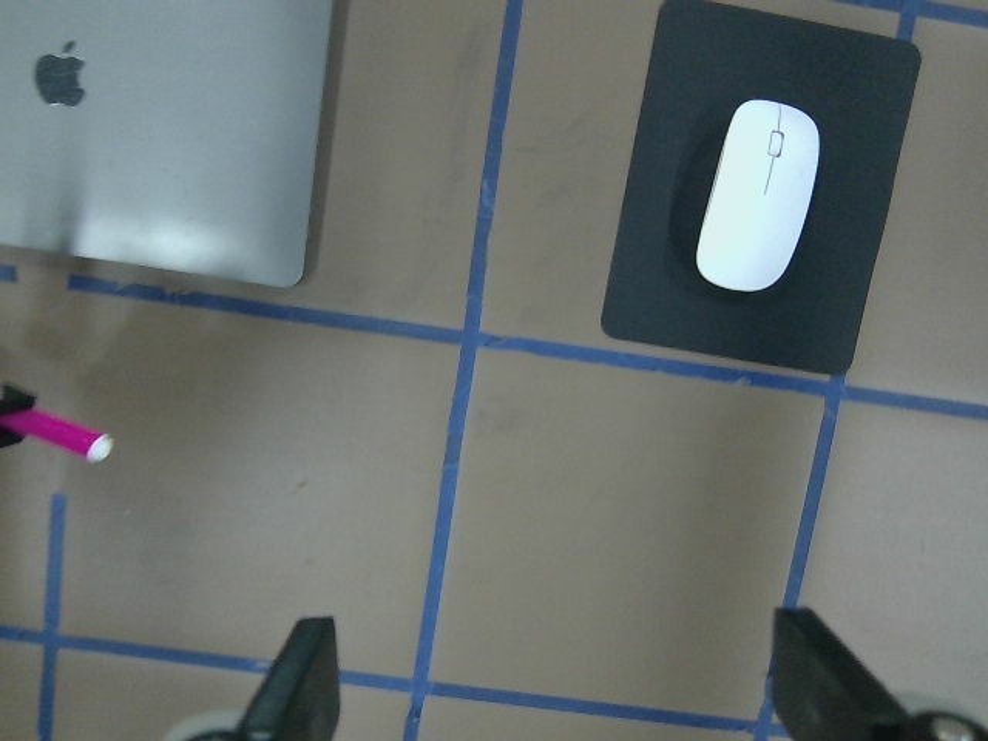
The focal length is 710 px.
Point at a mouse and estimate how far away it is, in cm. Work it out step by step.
Pixel: (769, 155)
Opposite edges: (735, 291), (784, 104)
Apparent span = √((784 - 735)² + (291 - 104)²) = 193 px
Actual span ≈ 11.3 cm
Distance from the camera = focal length · actual span / apparent span = 710 · 11.3 / 193 = 41.6 cm
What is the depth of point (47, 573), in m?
0.464
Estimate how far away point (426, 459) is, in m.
0.461
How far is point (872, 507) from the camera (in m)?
0.474
